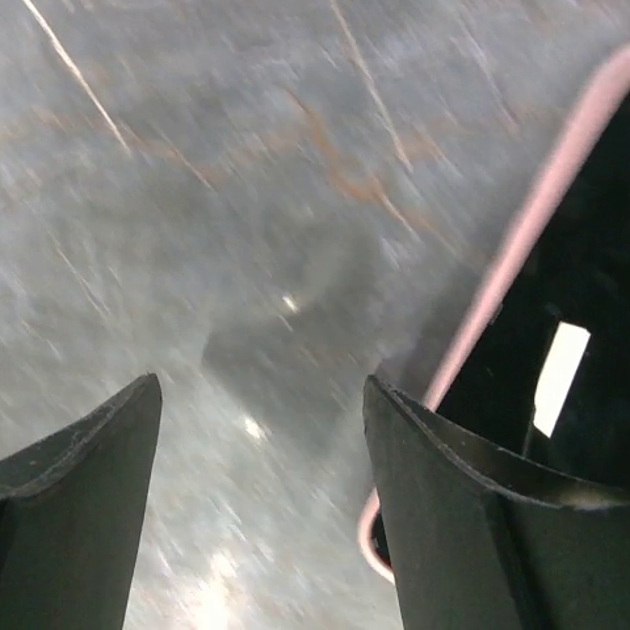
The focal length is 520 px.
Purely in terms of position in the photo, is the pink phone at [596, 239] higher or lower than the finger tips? higher
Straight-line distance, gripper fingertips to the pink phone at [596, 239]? 3.7 inches
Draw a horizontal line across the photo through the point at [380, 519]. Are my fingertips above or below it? above
